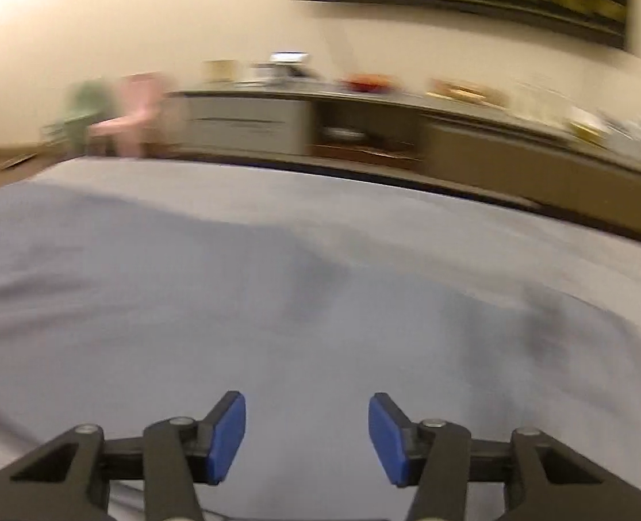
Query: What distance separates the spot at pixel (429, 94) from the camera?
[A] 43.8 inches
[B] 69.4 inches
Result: B
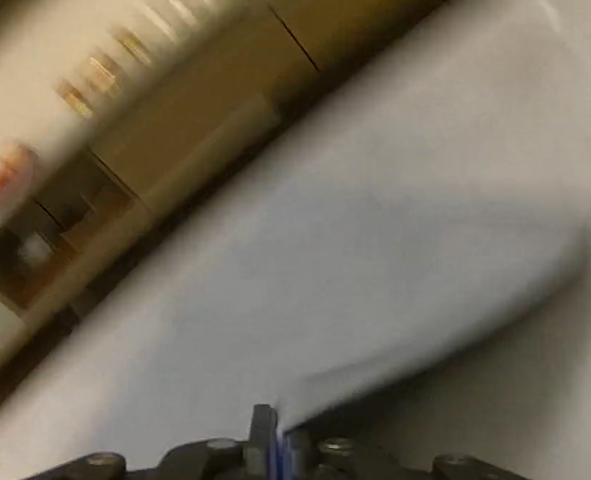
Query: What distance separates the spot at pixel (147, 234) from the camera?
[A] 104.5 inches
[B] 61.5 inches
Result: B
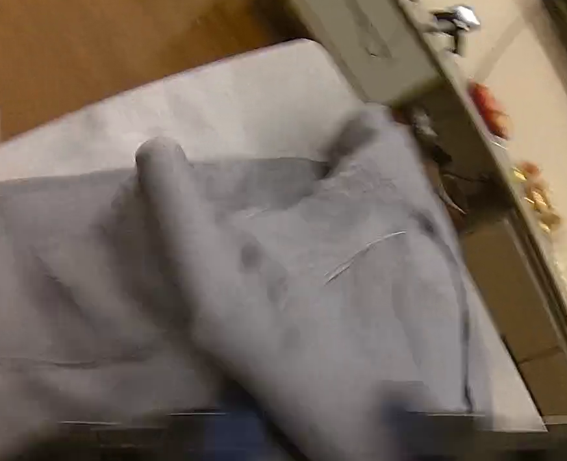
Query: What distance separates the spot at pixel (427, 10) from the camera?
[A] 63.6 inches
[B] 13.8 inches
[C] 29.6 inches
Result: A
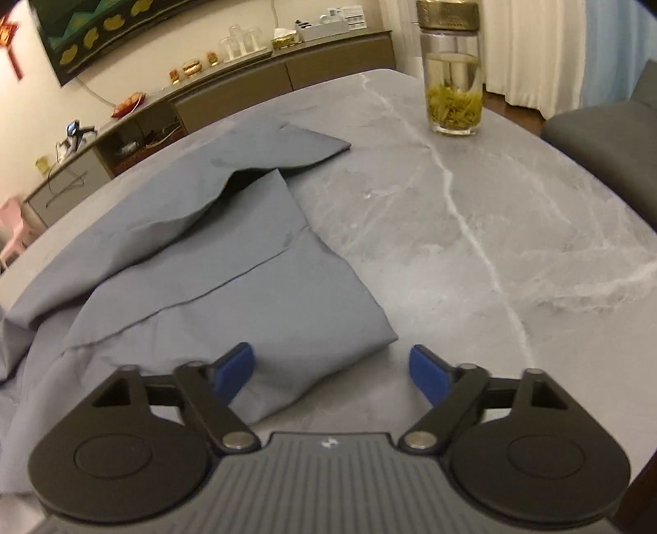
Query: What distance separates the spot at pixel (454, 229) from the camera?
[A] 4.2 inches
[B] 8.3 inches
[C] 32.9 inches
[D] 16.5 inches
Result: B
